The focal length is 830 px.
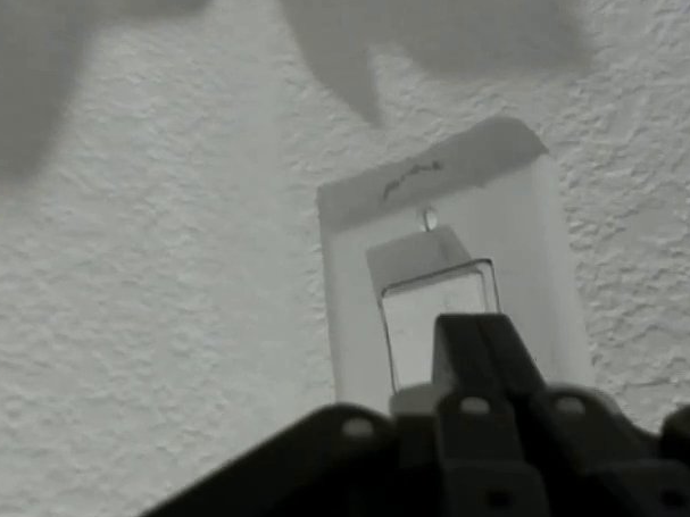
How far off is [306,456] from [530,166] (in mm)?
124

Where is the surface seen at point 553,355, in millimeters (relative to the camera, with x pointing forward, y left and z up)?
(197, -49, -23)

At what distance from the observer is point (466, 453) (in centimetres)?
10.9

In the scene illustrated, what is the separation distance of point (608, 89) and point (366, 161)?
0.237 ft

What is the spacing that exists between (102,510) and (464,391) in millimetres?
98

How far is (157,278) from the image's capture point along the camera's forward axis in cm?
21.7

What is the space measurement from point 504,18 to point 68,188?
0.402ft

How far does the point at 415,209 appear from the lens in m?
0.23

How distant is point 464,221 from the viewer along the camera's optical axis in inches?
8.67

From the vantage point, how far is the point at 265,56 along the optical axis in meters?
0.28

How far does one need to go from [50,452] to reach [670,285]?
0.14 metres

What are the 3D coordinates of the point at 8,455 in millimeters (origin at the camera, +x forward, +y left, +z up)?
(172, 71, -41)

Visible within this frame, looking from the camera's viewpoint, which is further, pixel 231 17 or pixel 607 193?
pixel 231 17

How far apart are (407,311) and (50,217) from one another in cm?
9.3

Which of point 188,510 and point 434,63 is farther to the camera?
point 434,63

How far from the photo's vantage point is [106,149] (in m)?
0.21

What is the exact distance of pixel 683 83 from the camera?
0.635 feet

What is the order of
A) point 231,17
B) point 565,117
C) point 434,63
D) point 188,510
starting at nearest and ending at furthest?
point 188,510, point 565,117, point 434,63, point 231,17

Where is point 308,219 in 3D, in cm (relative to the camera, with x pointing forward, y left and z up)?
(25.6, 1.1, 1.2)

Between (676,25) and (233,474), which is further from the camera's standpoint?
(676,25)

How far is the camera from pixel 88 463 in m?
0.19

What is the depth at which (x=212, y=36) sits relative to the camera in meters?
0.26

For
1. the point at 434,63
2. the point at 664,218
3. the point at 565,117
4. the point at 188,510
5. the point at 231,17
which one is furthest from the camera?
the point at 231,17
